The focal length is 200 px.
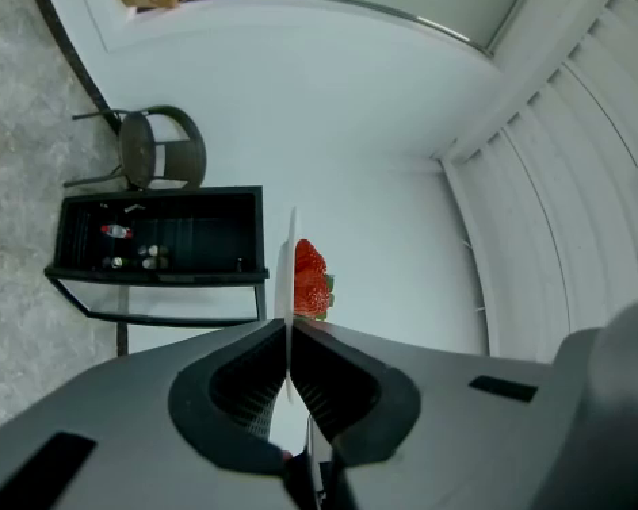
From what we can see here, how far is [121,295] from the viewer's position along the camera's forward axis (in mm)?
955

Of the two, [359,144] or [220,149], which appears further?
[359,144]

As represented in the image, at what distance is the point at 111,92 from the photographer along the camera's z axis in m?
0.52

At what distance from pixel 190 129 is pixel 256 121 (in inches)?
16.67

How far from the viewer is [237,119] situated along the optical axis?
0.98 meters

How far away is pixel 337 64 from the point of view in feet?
2.49

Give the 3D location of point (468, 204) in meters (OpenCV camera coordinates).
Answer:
(1.266, -0.375, 1.538)

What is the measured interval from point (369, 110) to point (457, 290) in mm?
1508

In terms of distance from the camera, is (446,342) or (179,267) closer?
(179,267)

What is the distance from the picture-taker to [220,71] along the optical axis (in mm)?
659

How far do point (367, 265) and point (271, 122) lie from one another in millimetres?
1137

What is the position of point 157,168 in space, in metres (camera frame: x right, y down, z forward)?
(-0.977, -0.510, 0.931)

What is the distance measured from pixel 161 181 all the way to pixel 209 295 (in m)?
0.76

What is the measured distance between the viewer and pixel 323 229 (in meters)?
1.39

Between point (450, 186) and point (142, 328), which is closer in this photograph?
point (142, 328)

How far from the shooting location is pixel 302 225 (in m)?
1.36

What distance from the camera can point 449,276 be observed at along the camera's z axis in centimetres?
156.9

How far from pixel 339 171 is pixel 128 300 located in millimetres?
1753

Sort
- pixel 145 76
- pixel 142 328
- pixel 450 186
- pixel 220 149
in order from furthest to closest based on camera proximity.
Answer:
1. pixel 450 186
2. pixel 220 149
3. pixel 142 328
4. pixel 145 76

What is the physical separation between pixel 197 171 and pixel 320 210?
864 millimetres

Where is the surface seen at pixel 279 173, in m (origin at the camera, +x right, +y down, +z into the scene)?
(-0.275, -0.585, 1.368)

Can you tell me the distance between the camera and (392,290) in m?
1.43

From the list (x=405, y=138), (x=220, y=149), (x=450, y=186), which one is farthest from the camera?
(x=450, y=186)
